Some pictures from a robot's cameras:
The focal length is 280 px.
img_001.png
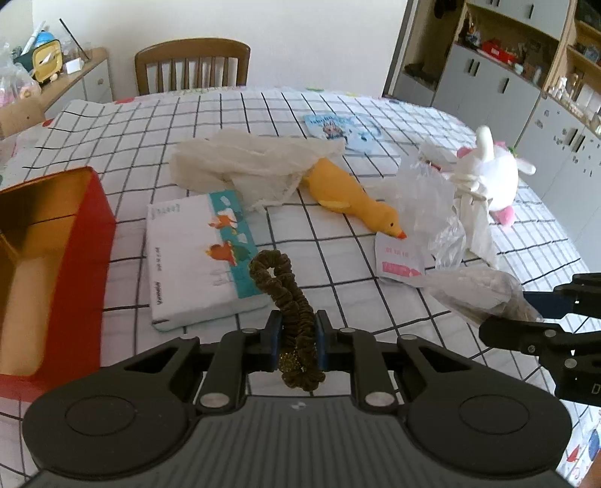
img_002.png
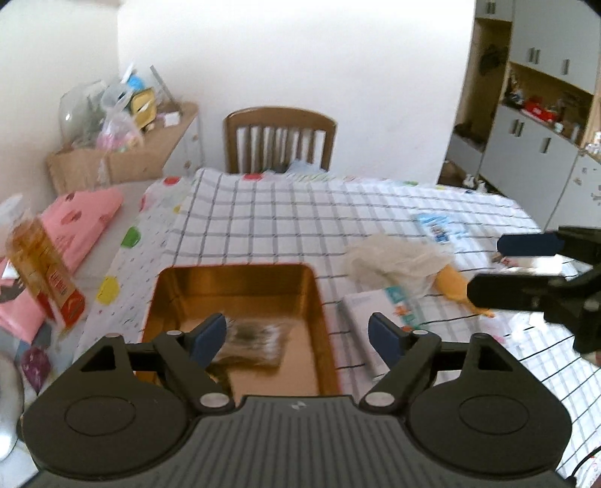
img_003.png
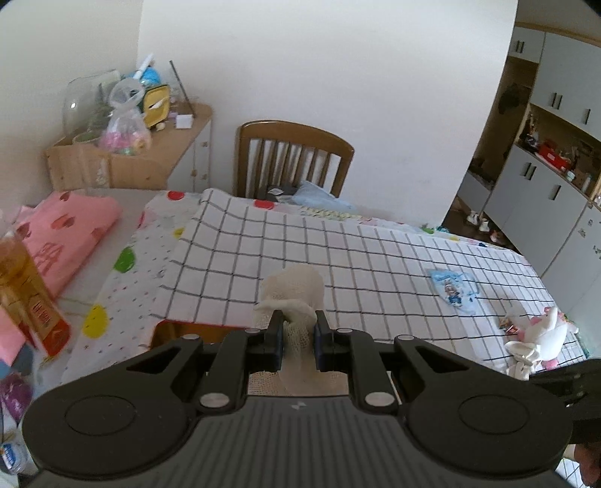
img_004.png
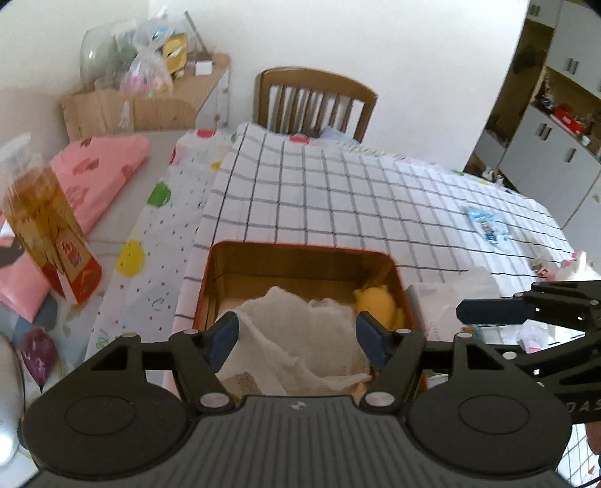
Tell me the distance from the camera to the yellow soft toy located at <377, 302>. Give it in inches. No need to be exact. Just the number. 10
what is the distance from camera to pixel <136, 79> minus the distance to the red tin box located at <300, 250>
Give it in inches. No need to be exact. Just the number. 7
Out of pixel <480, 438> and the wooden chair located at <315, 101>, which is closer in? pixel <480, 438>
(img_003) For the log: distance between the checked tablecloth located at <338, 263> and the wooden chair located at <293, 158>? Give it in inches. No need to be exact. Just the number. 30
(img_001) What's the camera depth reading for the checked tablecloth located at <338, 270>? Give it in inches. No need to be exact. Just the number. 9
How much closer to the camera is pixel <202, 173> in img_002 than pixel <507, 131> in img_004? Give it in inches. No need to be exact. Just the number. 62
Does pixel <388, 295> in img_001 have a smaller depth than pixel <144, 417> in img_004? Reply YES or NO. NO
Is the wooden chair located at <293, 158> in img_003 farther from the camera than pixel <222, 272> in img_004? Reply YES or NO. YES
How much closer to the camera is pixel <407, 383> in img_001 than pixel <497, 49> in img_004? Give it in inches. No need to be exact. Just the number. 29
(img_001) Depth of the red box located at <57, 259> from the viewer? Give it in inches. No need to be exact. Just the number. 5
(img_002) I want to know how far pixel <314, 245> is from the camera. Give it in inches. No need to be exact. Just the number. 18
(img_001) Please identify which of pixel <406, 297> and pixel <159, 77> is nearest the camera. pixel <406, 297>
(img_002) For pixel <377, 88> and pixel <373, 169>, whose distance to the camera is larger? pixel <373, 169>
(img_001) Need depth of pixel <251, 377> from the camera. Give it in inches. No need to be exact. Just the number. 6
